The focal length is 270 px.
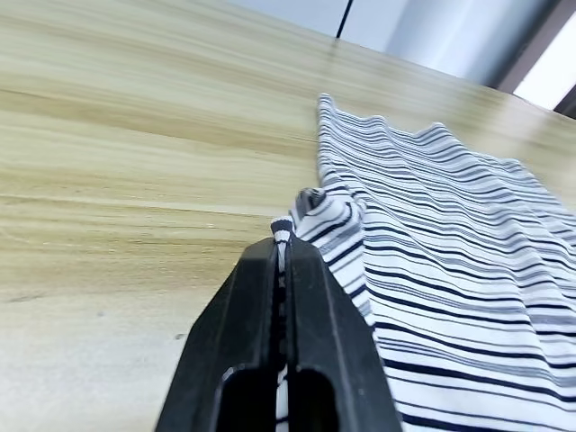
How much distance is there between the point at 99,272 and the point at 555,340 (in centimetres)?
23.1

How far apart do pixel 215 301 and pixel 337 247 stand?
0.08m

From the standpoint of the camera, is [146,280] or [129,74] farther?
[129,74]

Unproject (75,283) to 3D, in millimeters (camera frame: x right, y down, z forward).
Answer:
(-82, 20, 104)

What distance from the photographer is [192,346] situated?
0.195ft

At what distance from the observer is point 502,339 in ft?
0.45

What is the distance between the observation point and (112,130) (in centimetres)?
17.8

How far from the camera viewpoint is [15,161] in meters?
0.14

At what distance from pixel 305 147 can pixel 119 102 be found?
0.481 ft

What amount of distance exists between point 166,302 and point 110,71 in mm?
231

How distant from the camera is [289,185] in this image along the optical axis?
19.1 centimetres

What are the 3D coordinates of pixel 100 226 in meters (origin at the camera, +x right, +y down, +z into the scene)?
(-0.086, -0.002, 0.124)

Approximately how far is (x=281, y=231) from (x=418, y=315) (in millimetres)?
87

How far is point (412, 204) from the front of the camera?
0.22 meters

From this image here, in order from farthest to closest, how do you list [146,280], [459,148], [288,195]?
1. [459,148]
2. [288,195]
3. [146,280]

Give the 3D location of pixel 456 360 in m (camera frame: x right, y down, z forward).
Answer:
(0.075, 0.058, 0.123)

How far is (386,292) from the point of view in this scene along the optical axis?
0.14 m

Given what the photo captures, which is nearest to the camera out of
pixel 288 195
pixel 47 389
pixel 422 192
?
pixel 47 389

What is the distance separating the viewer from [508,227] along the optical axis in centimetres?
22.5

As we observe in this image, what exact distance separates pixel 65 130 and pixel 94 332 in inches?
5.35

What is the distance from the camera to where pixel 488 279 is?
17.3cm

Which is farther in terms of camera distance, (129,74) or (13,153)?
(129,74)

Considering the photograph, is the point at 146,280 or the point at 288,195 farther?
the point at 288,195
